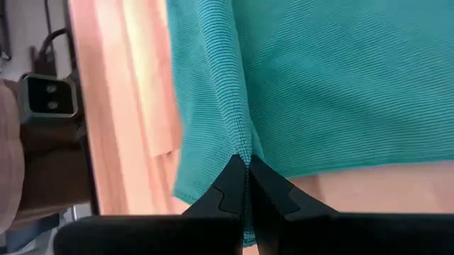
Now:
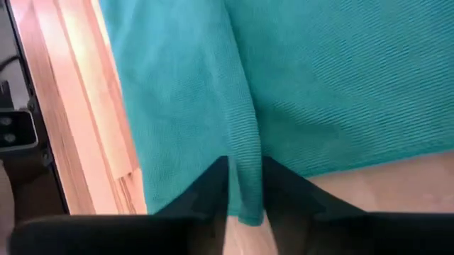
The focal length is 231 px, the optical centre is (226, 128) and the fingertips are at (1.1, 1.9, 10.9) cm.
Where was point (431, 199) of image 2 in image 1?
out of view
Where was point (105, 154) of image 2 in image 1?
[145, 132]
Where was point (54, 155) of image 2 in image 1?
[88, 129]
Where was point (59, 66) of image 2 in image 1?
[109, 45]
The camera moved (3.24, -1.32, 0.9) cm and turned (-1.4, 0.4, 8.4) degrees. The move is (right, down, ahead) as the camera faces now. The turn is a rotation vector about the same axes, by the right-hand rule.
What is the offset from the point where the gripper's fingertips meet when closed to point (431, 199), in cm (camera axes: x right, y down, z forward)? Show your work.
Match in image 1: out of view, so can't triangulate
Depth by eye ≈ 9.1 cm
Right of the camera = (x - centre x) · depth / focal length = (431 - 226) · 9.1 / 231 = 8.1 cm
Down from the camera = (y - centre y) · depth / focal length = (199 - 128) · 9.1 / 231 = 2.8 cm
From the fingertips = (right, down, depth) - fingertips = (8.1, 2.8, 9.1) - (1.1, 1.9, 10.9) = (7.0, 0.9, -1.8) cm
Between the fingers? no
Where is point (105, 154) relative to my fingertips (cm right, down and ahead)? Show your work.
Match in image 1: (145, 132)
Lens distortion: small
With the camera's turn undone = (145, 132) rotated by (1.4, -0.4, -8.4) degrees = (144, 138)
Parallax in x = 144 - 105 = 39 px
Pixels from centre = 144 - 226 = -82 px
Depth = (focal length · move right - pixels from centre · move ahead) / parallax = (231 · 3.24 - (-82) · 0.9) / 39 = (748.44 - (-73.8)) / 39 = 822.24 / 39 = 21.1 cm
Right of the camera ≈ -11.2 cm
Down from the camera ≈ 2.3 cm
From the fingertips = (right, down, depth) - fingertips = (-11.2, 2.3, 21.1) - (1.1, 1.9, 10.9) = (-12.3, 0.4, 10.2) cm
Between the fingers? no
